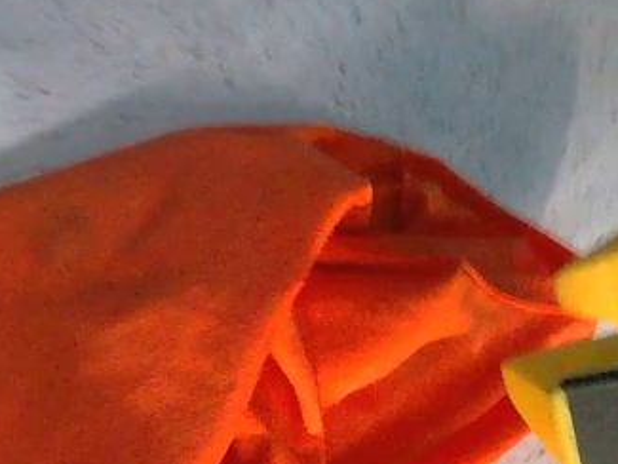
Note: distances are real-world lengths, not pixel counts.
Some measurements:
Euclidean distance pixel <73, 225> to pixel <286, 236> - 68 mm.
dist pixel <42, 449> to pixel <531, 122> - 279 mm.
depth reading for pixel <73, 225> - 230 mm.
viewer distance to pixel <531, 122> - 379 mm.
